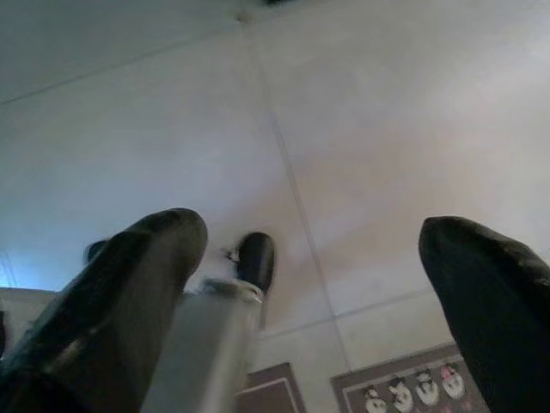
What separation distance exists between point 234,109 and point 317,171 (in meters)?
0.194

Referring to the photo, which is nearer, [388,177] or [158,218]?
[158,218]

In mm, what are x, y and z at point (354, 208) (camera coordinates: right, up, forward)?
(150, -12, 653)

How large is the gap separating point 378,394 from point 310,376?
0.129 m

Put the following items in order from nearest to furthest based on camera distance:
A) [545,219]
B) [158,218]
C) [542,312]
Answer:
[542,312] → [158,218] → [545,219]

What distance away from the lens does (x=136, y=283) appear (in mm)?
65

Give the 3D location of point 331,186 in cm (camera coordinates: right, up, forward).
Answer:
(10.6, 3.0, 65.1)

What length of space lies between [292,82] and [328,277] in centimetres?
37.0

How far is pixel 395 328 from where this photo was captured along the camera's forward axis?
64.8 cm

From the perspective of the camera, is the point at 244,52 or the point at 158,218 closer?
the point at 158,218

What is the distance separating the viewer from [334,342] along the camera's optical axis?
0.653 meters

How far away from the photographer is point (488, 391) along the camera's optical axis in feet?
0.242

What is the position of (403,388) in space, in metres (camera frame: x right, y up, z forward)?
(0.240, -0.345, 0.644)

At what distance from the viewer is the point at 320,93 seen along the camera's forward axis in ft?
2.109

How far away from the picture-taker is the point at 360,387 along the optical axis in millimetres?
647

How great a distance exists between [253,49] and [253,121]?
13.3 cm

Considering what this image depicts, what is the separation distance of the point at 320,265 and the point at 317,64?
372 millimetres

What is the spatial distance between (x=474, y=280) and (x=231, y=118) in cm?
61.4

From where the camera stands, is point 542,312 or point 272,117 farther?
point 272,117

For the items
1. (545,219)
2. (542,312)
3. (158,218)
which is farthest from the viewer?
(545,219)

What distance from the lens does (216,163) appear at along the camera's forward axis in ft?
2.145

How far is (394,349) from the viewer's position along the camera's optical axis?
0.647 metres

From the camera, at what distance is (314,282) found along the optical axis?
2.156ft
